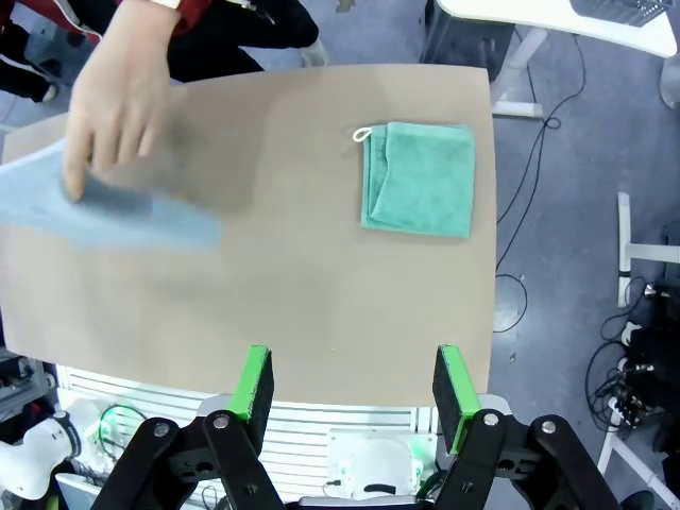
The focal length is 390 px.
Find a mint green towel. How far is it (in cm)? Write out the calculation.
Position in the image: (419, 165)
Opposite edges: (364, 176), (473, 182)
Size in the image = sqrt((473 - 364)**2 + (182 - 176)**2) = 109 px
Real size ~ 17.6 cm
Distance from the camera = focal length * real size / size in the image = 390 * 17.6 / 109 = 63.0 cm
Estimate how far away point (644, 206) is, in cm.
137.2
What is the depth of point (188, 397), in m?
0.840
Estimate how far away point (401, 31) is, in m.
1.448
